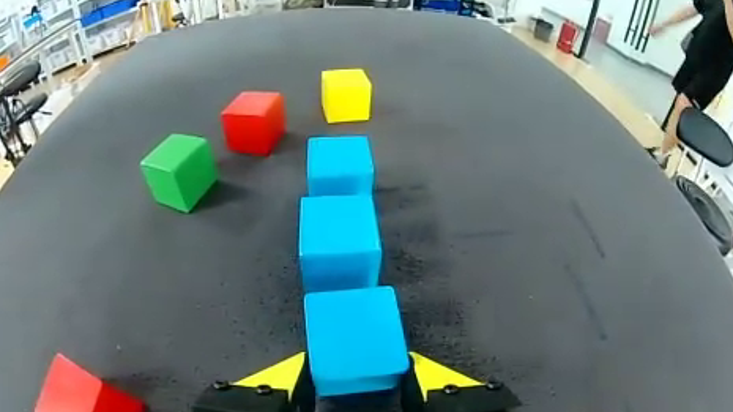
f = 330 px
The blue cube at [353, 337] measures 3 cm across.
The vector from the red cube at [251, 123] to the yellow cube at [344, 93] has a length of 7 cm.
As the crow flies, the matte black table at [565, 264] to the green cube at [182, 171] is 21 cm.
